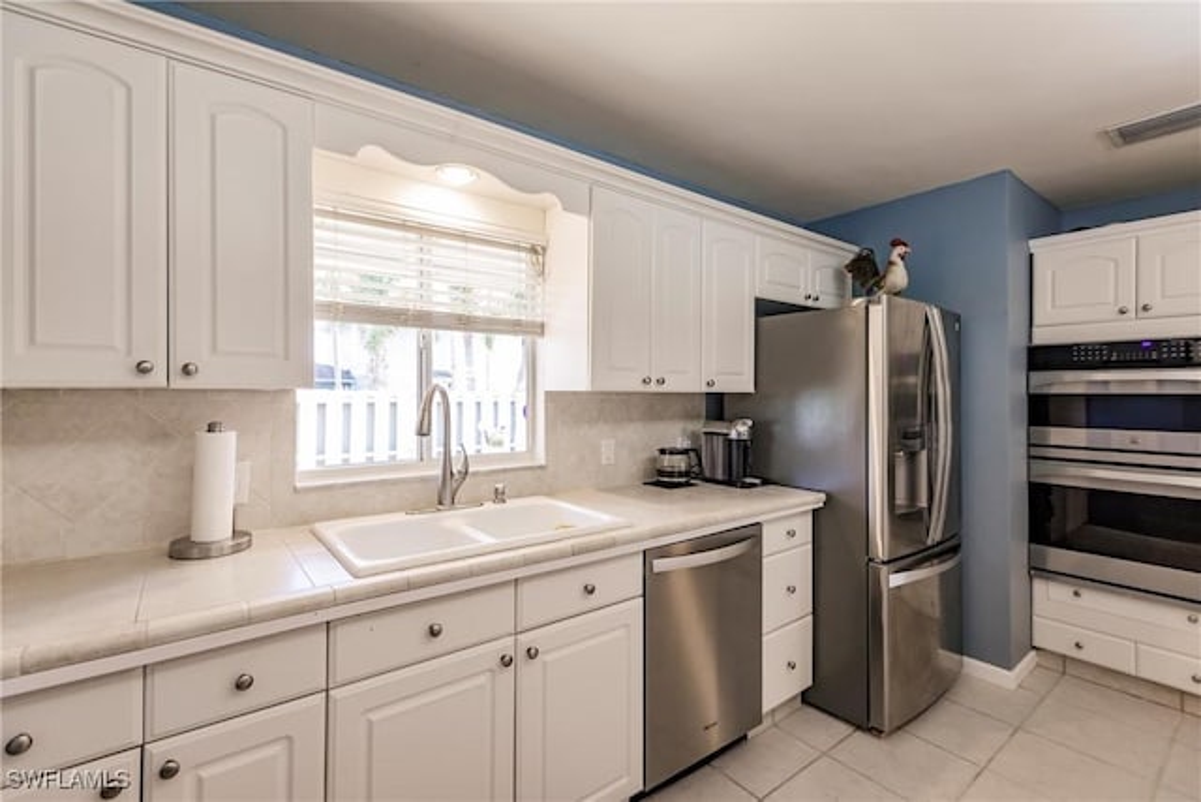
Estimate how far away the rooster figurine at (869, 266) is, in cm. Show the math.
Edges: (844, 268), (908, 268)
True span ≈ 31.6 cm
Apparent span = 908 − 844 = 64 px
Focal length ≈ 560 px
Distance from the camera = focal length × true span ÷ apparent span = 560 × 31.6 ÷ 64 = 276.5 cm
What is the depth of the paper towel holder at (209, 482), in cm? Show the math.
Edges: (209, 422), (209, 559)
True span ≈ 35.4 cm
Apparent span = 559 − 422 = 137 px
Distance from the camera = focal length × true span ÷ apparent span = 560 × 35.4 ÷ 137 = 144.7 cm
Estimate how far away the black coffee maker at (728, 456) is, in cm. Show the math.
Edges: (726, 422), (726, 484)
True span ≈ 28.9 cm
Apparent span = 484 − 422 = 62 px
Distance from the camera = focal length × true span ÷ apparent span = 560 × 28.9 ÷ 62 = 261.0 cm
